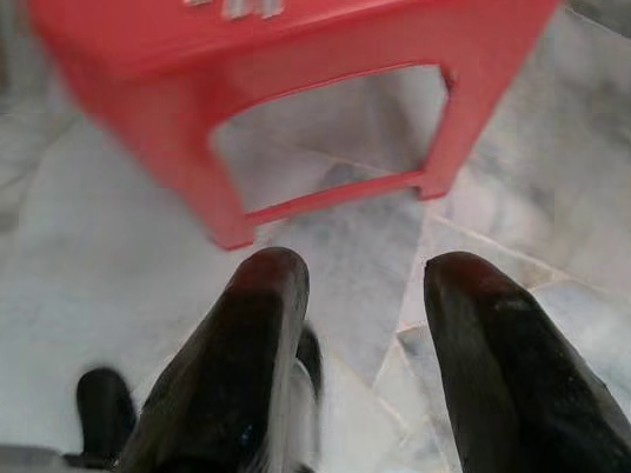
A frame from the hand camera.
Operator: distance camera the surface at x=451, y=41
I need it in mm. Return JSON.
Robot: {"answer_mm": 231}
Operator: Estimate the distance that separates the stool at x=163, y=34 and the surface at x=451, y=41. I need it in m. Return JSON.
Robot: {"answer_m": 0.135}
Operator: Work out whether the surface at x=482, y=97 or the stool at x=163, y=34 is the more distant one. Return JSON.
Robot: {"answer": "surface at x=482, y=97"}
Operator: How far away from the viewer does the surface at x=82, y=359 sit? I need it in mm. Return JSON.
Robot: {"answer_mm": 625}
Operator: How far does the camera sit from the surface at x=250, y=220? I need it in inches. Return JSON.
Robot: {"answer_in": 19.7}
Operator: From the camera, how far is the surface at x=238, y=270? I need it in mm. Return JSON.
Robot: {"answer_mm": 94}
